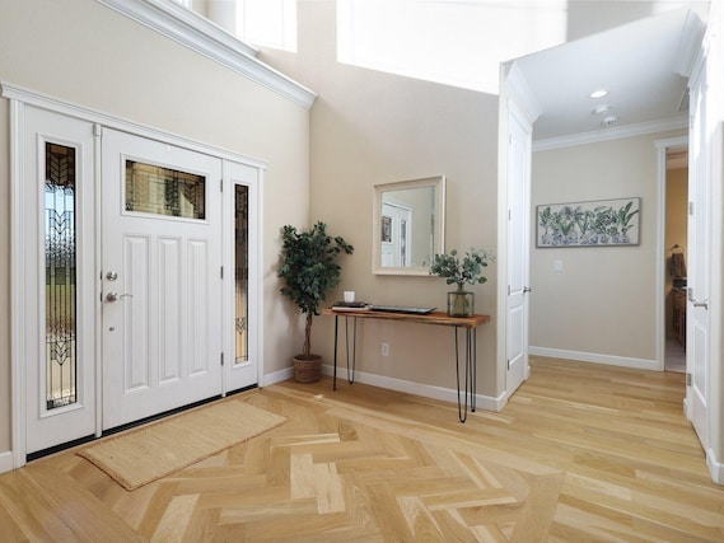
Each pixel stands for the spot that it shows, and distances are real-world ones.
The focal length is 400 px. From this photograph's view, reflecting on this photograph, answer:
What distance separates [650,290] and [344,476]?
12.6 ft

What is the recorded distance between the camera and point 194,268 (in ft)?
9.87

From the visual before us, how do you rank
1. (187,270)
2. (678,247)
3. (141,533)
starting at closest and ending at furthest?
(141,533), (187,270), (678,247)

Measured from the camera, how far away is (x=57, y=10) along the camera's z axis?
2237 mm

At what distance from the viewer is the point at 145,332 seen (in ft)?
8.91

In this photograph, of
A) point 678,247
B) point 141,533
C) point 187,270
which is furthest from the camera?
point 678,247

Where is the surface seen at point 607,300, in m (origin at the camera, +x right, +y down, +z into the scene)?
(2.70, 0.32, 4.40)

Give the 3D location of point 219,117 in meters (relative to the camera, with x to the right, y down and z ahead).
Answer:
(-1.15, -1.24, 3.17)

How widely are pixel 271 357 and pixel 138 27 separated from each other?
9.02ft

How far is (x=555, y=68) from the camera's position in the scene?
297 cm

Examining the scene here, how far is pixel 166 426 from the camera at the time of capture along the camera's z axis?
2.64m

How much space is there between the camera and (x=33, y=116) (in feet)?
7.06

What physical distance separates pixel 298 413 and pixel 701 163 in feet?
10.4

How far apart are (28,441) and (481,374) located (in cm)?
290

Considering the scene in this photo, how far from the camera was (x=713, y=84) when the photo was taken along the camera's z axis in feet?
7.11

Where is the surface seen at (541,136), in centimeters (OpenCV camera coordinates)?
(206, -155, 459)

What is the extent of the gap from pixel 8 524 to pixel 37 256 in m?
1.31

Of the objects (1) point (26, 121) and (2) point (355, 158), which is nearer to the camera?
(1) point (26, 121)

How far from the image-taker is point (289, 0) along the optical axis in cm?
410

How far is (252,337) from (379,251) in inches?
54.2

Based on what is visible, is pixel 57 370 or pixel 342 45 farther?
pixel 342 45

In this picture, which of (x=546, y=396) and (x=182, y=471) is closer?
(x=182, y=471)

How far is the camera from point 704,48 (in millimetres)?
2404
